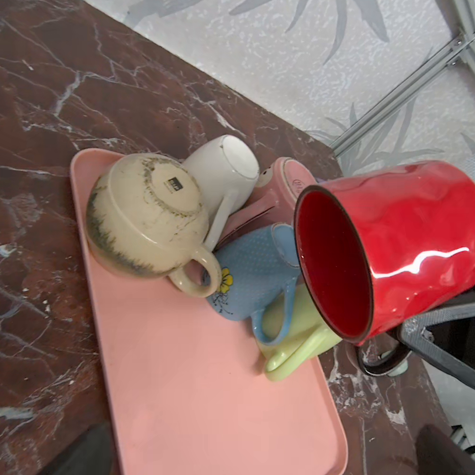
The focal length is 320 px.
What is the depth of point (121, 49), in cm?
43.9
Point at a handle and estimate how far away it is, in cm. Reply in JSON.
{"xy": [203, 257], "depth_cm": 29.4}
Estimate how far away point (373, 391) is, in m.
0.523
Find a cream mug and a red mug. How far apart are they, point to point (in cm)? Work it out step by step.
Cream mug: at (147, 218), depth ≈ 24.6 cm
Red mug: at (396, 229), depth ≈ 15.5 cm
Difference across the image ≈ 15.6 cm
Depth difference = 24.6 − 15.5 = 9.1 cm
Total distance = √(difference across the image² + depth difference²) = √(15.6² + 9.1²) = 18.1 cm
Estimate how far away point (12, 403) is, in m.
0.211
